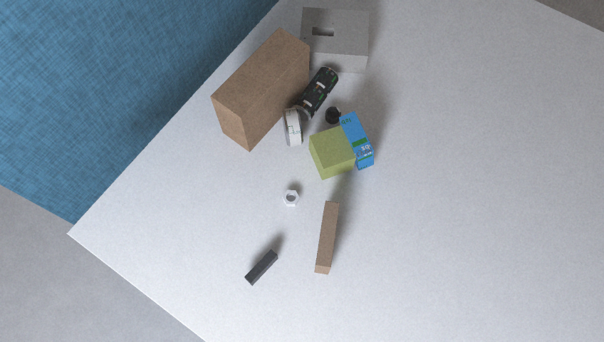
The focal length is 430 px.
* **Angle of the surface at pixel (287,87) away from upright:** 0°
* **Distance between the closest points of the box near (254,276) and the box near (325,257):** 8 cm
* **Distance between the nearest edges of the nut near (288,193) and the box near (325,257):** 6 cm
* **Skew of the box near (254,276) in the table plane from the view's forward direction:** 42°
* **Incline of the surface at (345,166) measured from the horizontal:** 90°
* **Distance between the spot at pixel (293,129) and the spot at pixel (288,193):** 14 cm
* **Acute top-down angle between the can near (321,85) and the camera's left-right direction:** 58°
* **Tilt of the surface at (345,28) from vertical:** 90°
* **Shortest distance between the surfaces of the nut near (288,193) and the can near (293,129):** 10 cm
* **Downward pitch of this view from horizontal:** 67°
